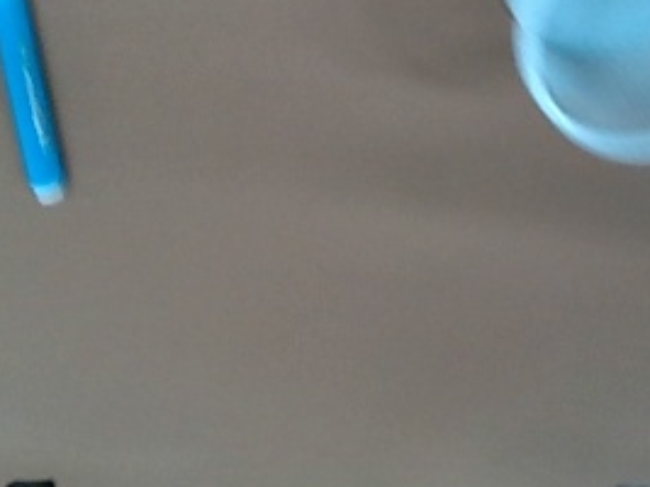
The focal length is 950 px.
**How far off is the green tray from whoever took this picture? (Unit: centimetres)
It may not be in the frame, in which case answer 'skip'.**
skip

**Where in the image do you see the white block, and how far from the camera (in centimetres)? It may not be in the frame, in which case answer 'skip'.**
skip

**Quick one: depth of the light blue cup? (Unit: centimetres)
It may not be in the frame, in which case answer 'skip'.**
In camera coordinates, the light blue cup has a depth of 39.4 centimetres.

